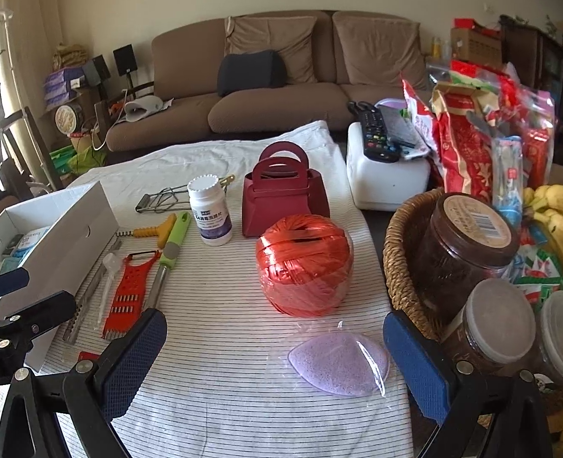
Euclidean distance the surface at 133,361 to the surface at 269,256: 6.6 inches
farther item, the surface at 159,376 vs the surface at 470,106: The surface at 470,106
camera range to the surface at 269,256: 9.2 inches
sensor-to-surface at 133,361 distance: 2.9 inches
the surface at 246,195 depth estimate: 13.1 inches
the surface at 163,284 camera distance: 12.3 inches
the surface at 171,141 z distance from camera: 43.4 inches
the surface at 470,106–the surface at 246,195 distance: 13.1 inches
